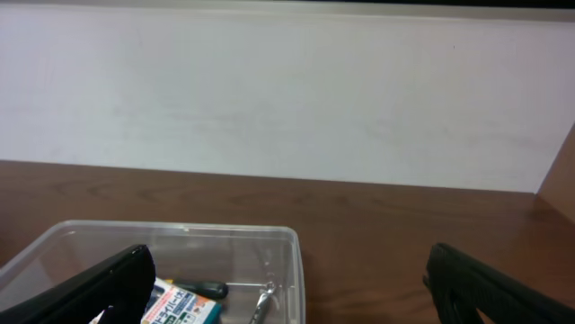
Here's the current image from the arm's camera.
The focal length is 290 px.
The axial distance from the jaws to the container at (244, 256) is 23.1 centimeters.
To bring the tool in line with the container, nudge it left.
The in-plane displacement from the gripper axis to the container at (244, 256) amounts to 5.5 centimeters left and 20.8 centimeters down.
